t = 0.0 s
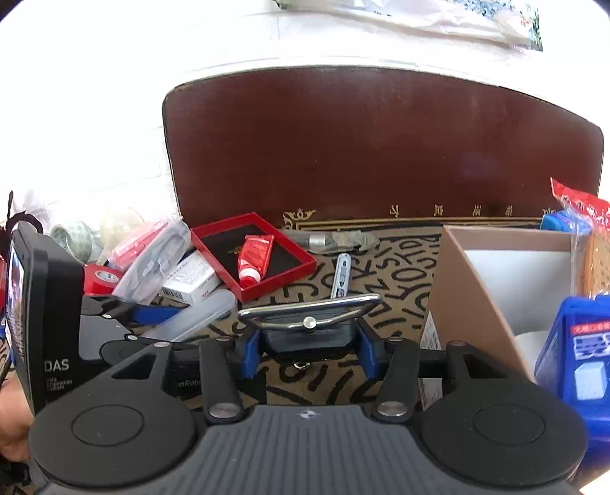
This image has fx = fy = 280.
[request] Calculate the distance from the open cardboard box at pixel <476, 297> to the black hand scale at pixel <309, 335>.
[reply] Between the open cardboard box at pixel <476, 297> and the black hand scale at pixel <309, 335>, the distance is 7.4 cm.
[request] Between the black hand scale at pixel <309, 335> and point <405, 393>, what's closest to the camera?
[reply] Depth-wise, of the black hand scale at pixel <309, 335> and point <405, 393>, the nearer is point <405, 393>.
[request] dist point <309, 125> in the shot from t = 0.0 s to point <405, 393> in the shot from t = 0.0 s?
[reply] Measured in 3D, the distance from point <309, 125> in the shot from t = 0.0 s to point <405, 393> in the shot from t = 0.0 s is 34.6 cm.
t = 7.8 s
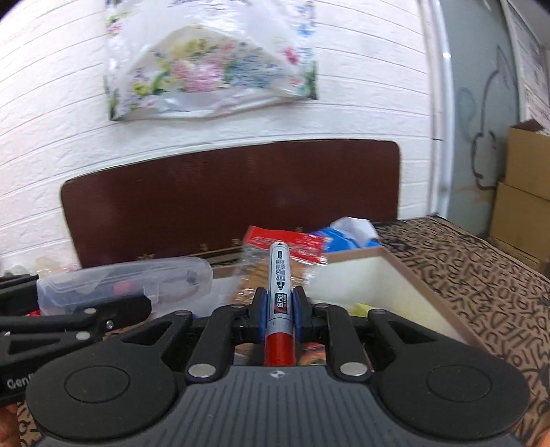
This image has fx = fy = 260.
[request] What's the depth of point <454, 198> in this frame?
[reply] The z-distance from the camera to point <454, 198> is 78.6 cm.
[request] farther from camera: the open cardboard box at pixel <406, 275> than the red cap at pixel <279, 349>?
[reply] yes
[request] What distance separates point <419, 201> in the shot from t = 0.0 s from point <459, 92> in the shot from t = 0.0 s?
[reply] Going straight from point <419, 201> in the shot from t = 0.0 s to point <459, 92> in the shot from t = 0.0 s covers 18.0 cm.
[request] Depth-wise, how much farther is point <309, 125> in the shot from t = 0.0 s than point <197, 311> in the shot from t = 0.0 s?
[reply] From the camera, point <309, 125> in the shot from t = 0.0 s is more distant than point <197, 311> in the shot from t = 0.0 s by 7.9 cm.
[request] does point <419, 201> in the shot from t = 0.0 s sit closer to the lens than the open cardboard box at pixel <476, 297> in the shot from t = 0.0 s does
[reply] no
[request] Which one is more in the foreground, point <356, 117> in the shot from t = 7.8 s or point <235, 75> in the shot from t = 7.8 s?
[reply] Of the two, point <356, 117> in the shot from t = 7.8 s and point <235, 75> in the shot from t = 7.8 s, the one nearest the camera is point <235, 75> in the shot from t = 7.8 s.
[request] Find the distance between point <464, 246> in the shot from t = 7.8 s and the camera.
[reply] The estimated depth of point <464, 246> in the shot from t = 7.8 s from the camera is 51.4 cm.
